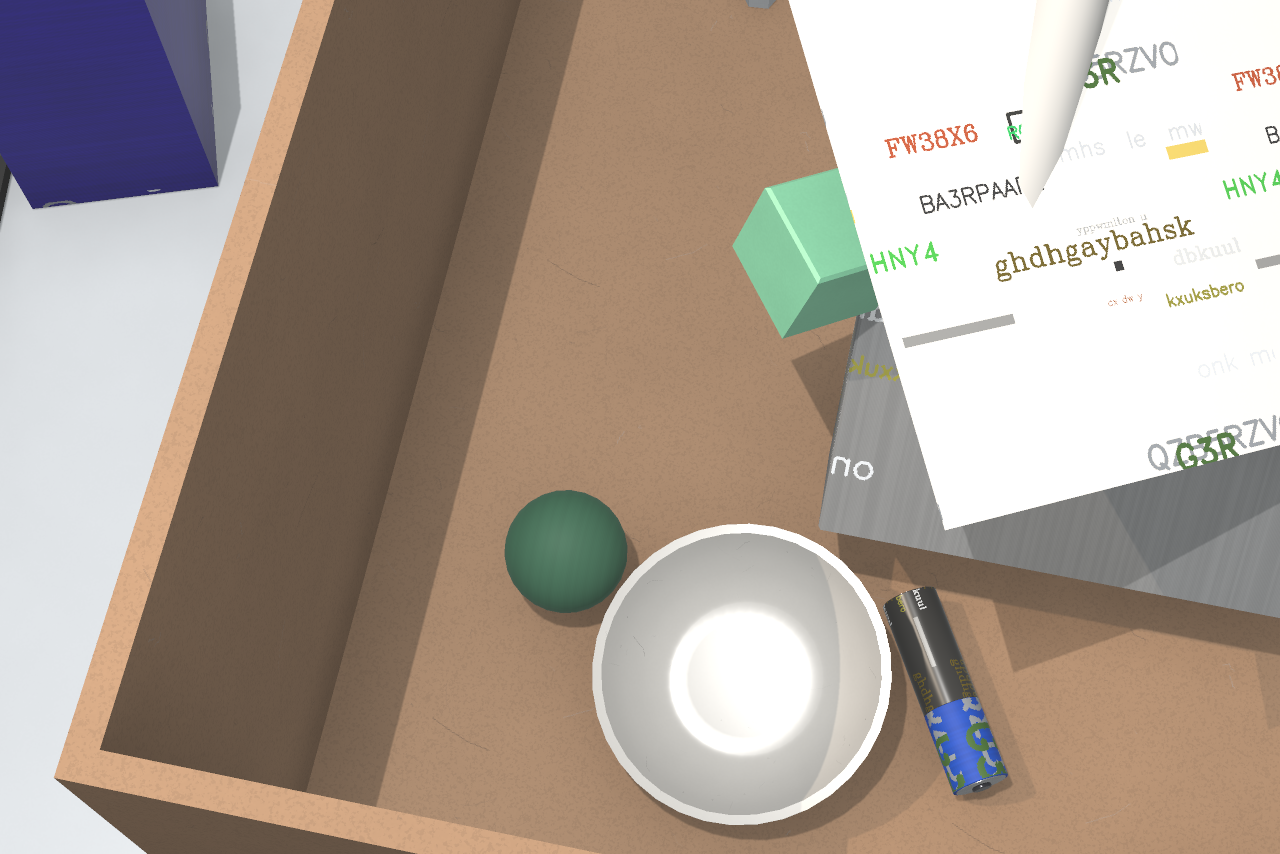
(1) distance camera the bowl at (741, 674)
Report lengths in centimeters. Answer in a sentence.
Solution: The estimated depth of the bowl at (741, 674) from the camera is 64.8 centimeters.
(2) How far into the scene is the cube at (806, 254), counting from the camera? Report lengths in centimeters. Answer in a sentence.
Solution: The estimated depth of the cube at (806, 254) from the camera is 56.2 centimeters.
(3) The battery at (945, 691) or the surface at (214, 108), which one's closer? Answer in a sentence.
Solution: Of the surface at (214, 108) and the battery at (945, 691), the one in front from the camera's view is the battery at (945, 691).
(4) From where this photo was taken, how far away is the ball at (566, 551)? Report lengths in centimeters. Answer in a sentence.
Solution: The z-distance from the camera to the ball at (566, 551) is 63.2 centimeters.
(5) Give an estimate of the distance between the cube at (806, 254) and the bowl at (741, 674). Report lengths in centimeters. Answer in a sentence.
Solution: The cube at (806, 254) and the bowl at (741, 674) sit about 15.4 centimeters from each other.
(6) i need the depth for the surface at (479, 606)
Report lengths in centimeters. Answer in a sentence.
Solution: The z-distance from the camera to the surface at (479, 606) is 66.6 centimeters.
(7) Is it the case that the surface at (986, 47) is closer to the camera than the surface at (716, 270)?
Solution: yep
